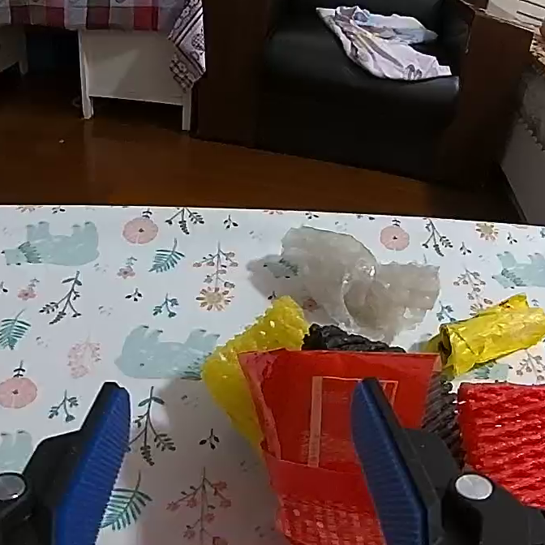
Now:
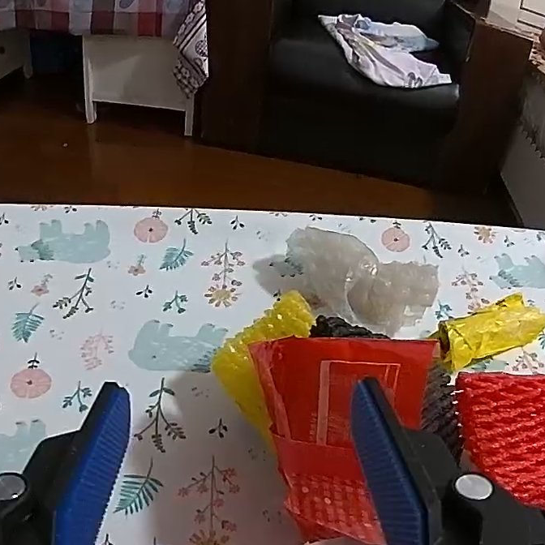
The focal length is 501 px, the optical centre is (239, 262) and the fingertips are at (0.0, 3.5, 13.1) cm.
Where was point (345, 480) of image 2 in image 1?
[338, 504]
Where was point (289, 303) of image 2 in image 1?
[281, 309]
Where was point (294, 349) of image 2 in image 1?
[285, 363]
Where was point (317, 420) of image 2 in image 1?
[309, 438]
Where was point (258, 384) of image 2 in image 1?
[248, 396]
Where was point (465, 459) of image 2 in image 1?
[466, 468]
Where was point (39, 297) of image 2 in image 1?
[25, 302]
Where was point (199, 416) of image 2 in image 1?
[189, 426]
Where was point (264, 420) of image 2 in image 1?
[256, 433]
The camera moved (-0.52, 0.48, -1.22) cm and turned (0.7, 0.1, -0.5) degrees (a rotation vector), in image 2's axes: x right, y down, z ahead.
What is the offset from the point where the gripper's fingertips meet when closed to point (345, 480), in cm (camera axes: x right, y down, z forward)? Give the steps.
In image 1: (338, 504)
Lens distortion: too large to triangulate
Estimated depth: about 15.6 cm
Right of the camera: about 3.6 cm
Down from the camera: about 7.4 cm
Offset = (right, down, depth) - fingertips = (3.6, 7.4, 15.6) - (0.0, 3.5, 13.1) = (3.6, 3.9, 2.5) cm
Would closing now pinch that exact spot? no
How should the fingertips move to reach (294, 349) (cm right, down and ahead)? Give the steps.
In image 1: (285, 363)
Lens distortion: small
Without the rotation = (285, 363) rotated by (-0.7, -0.1, 0.5) degrees = (283, 370)
Parallax in y = 370 - 349 = 21 px
Pixels from centre = 370 - 262 = 108 px
Depth = (focal length * move down - pixels from centre * move ahead) / parallax = (501 * 0.48 - 108 * (-1.22)) / 21 = (240.48 - (-131.76)) / 21 = 372.24 / 21 = 17.7 cm
Right of the camera = (x - centre x) * depth / focal length = (294 - 239) * 17.7 / 501 = 1.9 cm
Down from the camera = (y - centre y) * depth / focal length = (349 - 262) * 17.7 / 501 = 3.1 cm
Offset = (right, down, depth) - fingertips = (1.9, 3.1, 17.7) - (0.0, 3.5, 13.1) = (1.9, -0.4, 4.6) cm
Would closing now pinch that exact spot? no
